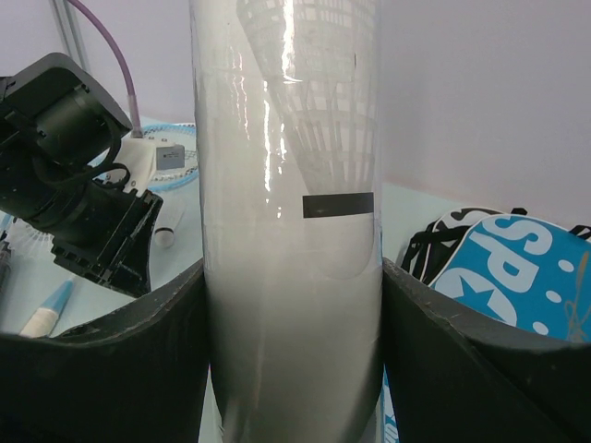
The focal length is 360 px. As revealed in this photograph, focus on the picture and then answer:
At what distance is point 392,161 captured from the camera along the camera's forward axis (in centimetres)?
69.5

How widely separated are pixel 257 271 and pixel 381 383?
0.198 ft

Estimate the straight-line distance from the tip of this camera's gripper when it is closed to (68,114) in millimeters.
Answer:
204

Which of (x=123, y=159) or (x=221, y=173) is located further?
(x=123, y=159)

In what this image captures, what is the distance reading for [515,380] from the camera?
52 mm

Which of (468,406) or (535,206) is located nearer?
(468,406)

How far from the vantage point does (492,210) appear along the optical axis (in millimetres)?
638

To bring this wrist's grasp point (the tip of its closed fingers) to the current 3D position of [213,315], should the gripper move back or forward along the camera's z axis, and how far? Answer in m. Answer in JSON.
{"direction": "back", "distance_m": 0.037}

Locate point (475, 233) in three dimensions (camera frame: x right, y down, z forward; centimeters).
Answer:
(26.9, 1.4, 55.1)

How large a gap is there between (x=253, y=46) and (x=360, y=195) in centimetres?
5.0

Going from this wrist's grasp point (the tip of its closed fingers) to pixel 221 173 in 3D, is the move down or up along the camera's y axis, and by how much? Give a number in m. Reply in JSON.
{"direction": "up", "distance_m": 0.031}

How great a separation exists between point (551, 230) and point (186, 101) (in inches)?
29.21

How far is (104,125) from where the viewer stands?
256 millimetres

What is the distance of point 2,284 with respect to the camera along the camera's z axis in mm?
434

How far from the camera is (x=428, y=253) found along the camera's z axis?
21.27 inches

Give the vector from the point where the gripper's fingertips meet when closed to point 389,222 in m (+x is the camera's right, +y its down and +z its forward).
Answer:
(0.154, -0.019, 0.469)

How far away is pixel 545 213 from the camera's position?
2.122 feet

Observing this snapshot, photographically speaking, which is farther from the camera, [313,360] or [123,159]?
[123,159]

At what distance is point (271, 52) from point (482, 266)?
1.626ft

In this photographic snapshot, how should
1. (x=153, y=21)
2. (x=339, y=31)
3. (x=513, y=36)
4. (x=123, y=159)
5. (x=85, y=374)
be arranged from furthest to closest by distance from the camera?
(x=153, y=21)
(x=513, y=36)
(x=123, y=159)
(x=339, y=31)
(x=85, y=374)

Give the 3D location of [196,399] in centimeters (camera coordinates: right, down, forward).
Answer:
(-3.2, 5.5, 11.2)

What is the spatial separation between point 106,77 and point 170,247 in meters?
0.560

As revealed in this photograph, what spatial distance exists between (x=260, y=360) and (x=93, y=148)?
0.759ft

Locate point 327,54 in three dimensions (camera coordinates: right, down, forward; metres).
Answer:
(0.007, -0.046, 0.097)

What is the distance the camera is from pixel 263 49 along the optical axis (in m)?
0.094

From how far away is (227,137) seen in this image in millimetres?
100

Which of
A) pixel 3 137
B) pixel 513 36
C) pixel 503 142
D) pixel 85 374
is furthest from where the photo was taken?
pixel 503 142
